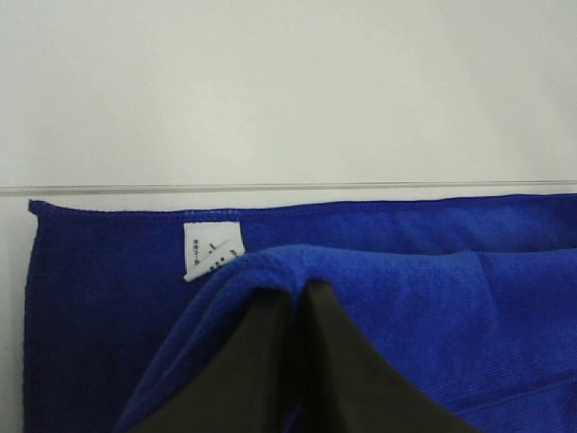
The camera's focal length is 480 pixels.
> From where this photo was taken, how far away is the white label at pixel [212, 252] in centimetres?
21.9 cm from the camera.
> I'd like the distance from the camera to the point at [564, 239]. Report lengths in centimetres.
I'd say 31.8 cm.
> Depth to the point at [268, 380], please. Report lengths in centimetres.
7.8 cm, roughly.
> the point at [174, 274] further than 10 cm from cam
yep
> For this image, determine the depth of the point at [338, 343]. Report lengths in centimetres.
8.8 cm, roughly.
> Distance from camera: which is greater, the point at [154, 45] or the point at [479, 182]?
It would be the point at [479, 182].
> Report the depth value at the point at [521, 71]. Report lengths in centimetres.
It's about 40.6 cm away.
